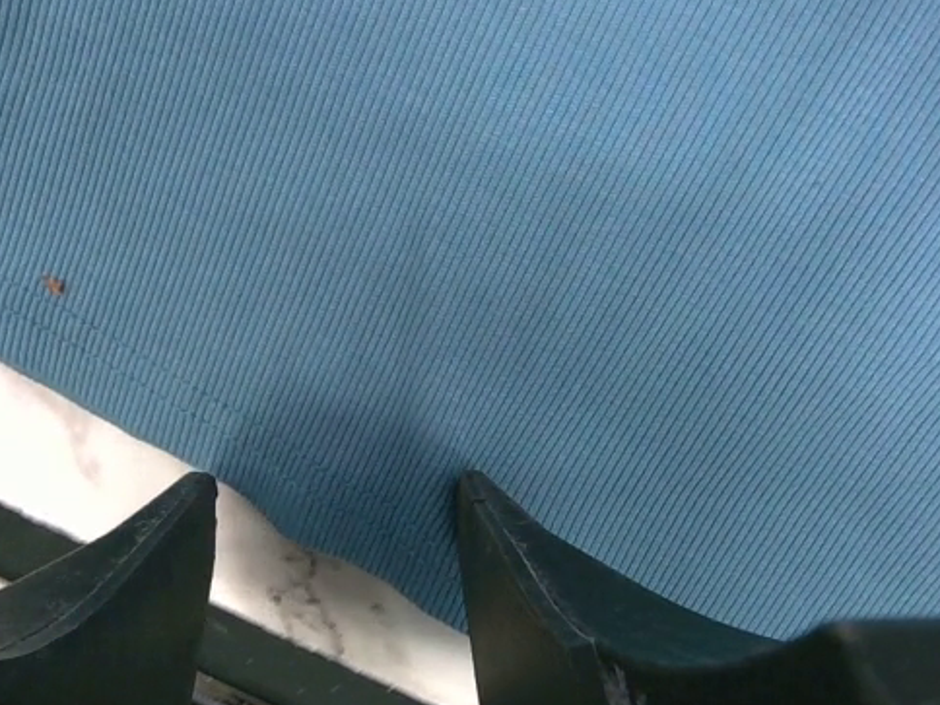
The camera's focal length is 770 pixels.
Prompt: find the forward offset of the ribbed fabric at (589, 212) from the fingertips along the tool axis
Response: 1.0 in.

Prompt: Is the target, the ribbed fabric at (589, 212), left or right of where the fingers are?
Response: Right.

